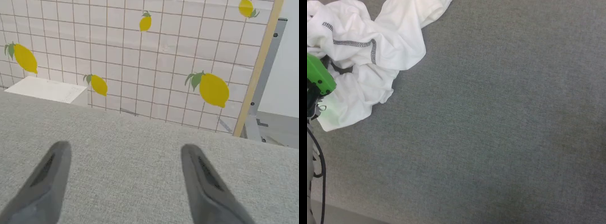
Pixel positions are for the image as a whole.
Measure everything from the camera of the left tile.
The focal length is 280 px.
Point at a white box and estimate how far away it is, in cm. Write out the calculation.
Position in the image: (47, 89)
Opposite edges: (14, 83), (86, 96)
Apparent span = sqrt((86 - 14)^2 + (96 - 83)^2) = 73 px
Real span: about 23.5 cm
Distance = focal length * real span / apparent span = 280 * 23.5 / 73 = 90.1 cm
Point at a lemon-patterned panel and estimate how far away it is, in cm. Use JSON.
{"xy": [93, 7], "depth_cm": 74.6}
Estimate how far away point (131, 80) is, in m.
0.817
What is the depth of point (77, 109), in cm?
31.9
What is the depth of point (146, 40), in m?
0.744
